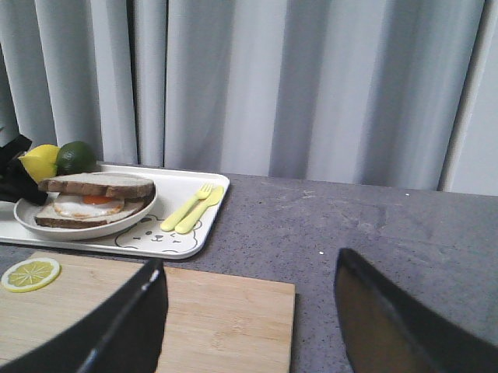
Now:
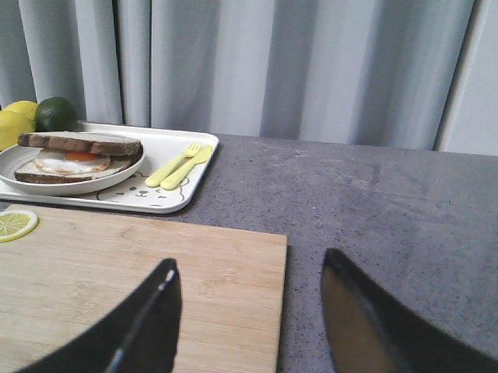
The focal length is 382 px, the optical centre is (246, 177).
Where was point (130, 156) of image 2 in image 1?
[143, 198]
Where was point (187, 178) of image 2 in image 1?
[199, 221]
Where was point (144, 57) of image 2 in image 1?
[159, 103]
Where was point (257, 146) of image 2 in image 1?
[266, 186]
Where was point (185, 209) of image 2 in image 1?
[198, 254]
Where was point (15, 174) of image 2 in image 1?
[36, 218]
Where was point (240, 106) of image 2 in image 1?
[249, 146]
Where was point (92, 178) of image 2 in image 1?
[107, 221]
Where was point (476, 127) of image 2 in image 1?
[479, 168]
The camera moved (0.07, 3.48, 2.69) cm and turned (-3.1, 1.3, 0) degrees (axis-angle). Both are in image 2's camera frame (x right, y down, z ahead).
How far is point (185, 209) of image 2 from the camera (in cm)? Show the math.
In image 1: (198, 254)
Lens distortion: small
Without the rotation = (198, 254) rotated by (3.1, -1.3, 0) degrees = (190, 233)
Shift in y = 233 − 209 = 24 px
Pixels from centre = 233 − 177 = 56 px
Depth = (focal length × move down − pixels from centre × move ahead) / shift = (382 × 3.48 − 56 × 2.69) / 24 = (1329.36 − 150.64) / 24 = 1178.72 / 24 = 49.1 cm
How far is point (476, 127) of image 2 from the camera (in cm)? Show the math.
In image 1: (479, 168)
Lens distortion: small
Without the rotation = (479, 168) rotated by (3.1, -1.3, 0) degrees = (468, 148)
Shift in y = 148 − 127 = 21 px
Pixels from centre = 148 − 177 = -29 px
Depth = (focal length × move down − pixels from centre × move ahead) / shift = (382 × 3.48 − (-29) × 2.69) / 21 = (1329.36 − (-78.01)) / 21 = 1407.37 / 21 = 67.0 cm
